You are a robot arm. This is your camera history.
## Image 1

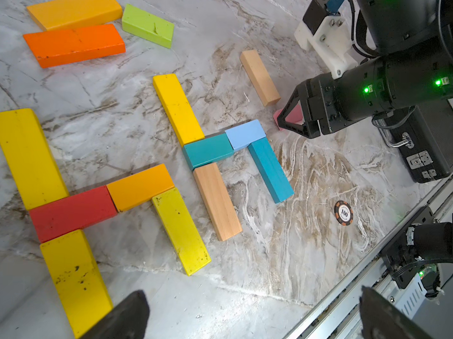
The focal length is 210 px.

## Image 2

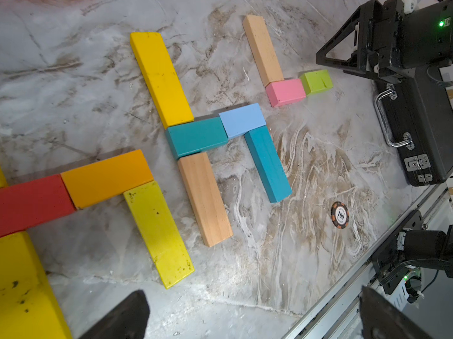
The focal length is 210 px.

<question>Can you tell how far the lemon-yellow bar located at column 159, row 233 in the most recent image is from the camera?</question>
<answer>It's roughly 0.193m from the lens.</answer>
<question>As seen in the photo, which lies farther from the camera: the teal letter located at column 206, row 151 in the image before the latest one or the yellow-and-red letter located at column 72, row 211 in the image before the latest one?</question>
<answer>The teal letter, I'd say.</answer>
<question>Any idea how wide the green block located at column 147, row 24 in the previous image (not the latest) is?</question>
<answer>Around 0.034m, I'd say.</answer>
